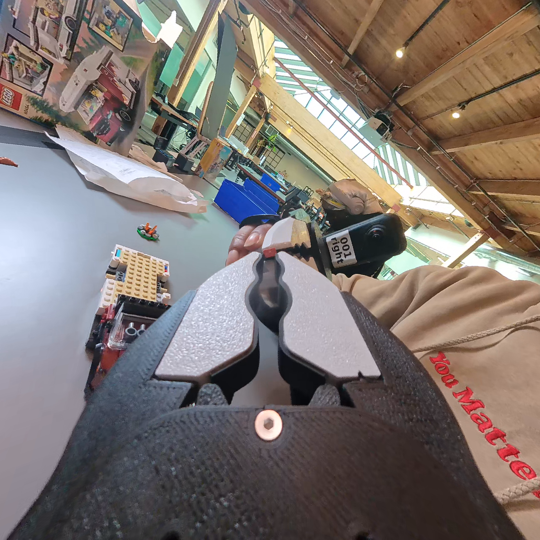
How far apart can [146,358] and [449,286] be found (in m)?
0.392

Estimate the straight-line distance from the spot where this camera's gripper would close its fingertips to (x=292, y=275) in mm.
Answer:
42

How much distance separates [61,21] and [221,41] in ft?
2.529

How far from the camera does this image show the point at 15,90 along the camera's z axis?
15.09 inches

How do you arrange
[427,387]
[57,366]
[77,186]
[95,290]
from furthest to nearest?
[77,186], [95,290], [57,366], [427,387]

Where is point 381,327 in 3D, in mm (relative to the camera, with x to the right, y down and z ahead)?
(39, 20, 79)

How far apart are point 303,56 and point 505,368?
230.07 inches

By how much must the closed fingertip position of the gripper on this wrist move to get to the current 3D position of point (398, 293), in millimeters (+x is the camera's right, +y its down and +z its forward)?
(219, 49, 240)

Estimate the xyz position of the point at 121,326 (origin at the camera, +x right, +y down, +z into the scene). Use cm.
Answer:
(-11.0, 4.2, 16.8)

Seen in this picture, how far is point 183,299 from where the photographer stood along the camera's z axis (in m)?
0.090

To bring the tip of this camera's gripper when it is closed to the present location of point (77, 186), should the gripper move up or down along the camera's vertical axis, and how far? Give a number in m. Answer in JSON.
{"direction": "up", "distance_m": 0.120}

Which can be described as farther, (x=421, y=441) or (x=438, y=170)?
(x=438, y=170)

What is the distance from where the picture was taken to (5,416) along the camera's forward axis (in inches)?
5.17

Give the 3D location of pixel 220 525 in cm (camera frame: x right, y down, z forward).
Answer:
(-0.8, 4.2, 3.7)

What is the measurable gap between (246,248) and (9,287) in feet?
0.639

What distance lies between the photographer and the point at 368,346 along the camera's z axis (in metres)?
0.073

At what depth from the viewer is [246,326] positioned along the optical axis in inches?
3.09

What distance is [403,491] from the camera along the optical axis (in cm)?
4.1

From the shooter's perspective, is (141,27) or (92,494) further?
(141,27)

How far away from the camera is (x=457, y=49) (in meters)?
2.827

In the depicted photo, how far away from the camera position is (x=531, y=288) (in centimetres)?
27.7

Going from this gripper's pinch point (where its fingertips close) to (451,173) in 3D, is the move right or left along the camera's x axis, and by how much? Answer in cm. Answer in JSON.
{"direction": "right", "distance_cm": 387.6}

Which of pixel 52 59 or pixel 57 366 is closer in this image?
pixel 57 366

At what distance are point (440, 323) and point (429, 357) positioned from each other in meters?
0.057

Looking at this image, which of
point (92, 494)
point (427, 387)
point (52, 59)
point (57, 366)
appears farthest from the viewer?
point (52, 59)

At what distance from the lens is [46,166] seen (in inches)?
13.46

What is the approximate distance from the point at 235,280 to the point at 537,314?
33.1cm
